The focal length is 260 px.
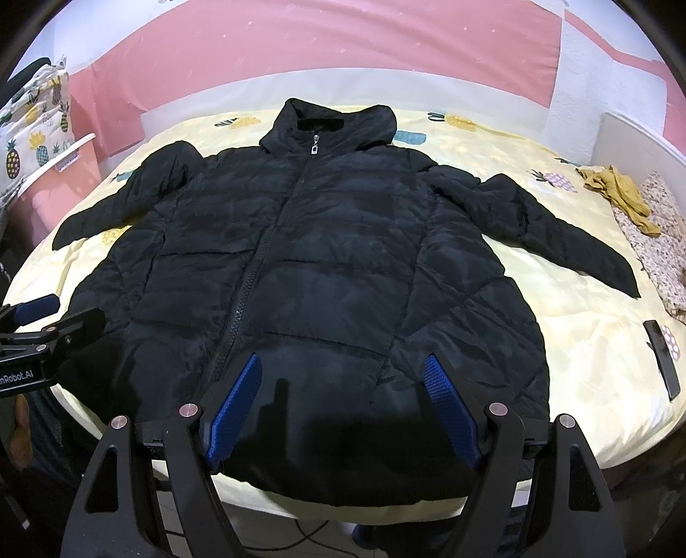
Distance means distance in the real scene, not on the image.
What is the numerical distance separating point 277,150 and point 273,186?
15.0cm

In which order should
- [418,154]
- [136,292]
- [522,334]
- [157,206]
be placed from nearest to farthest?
[522,334] → [136,292] → [157,206] → [418,154]

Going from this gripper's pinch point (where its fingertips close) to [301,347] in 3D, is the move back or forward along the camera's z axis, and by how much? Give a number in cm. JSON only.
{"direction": "forward", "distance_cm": 4.1}

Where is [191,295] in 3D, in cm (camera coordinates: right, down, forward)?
(-13.1, 0.7, 19.8)

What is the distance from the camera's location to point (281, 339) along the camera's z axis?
175 millimetres

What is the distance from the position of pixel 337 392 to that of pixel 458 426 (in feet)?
0.29

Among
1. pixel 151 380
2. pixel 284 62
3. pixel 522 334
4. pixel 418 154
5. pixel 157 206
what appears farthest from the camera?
pixel 284 62

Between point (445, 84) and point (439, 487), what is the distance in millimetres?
989

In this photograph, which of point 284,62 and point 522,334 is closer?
point 522,334

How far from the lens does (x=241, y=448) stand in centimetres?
12.1

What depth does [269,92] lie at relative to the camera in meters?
0.73

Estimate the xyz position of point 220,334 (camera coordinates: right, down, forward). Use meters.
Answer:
(-0.091, 0.034, 0.177)

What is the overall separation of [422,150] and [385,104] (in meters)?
0.35

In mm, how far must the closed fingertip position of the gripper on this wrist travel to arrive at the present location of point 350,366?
37

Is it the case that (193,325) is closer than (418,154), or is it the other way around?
(193,325)

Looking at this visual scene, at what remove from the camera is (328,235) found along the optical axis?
0.25 metres

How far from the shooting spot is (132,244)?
25.9 cm

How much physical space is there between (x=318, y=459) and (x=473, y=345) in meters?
0.13

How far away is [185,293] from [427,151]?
1.909ft

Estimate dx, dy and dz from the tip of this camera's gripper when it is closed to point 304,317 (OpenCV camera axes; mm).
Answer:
(-31, -15, 59)

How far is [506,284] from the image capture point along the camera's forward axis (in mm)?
211

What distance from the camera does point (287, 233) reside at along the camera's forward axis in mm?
257

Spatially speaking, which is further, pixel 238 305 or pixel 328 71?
pixel 328 71

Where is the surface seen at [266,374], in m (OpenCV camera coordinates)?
(-0.049, 0.054, 0.155)

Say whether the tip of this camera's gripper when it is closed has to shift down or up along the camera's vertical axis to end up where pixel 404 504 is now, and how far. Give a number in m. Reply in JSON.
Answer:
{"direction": "down", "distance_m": 0.082}

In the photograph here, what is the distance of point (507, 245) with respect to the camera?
1.007 feet

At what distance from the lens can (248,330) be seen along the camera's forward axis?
0.18m
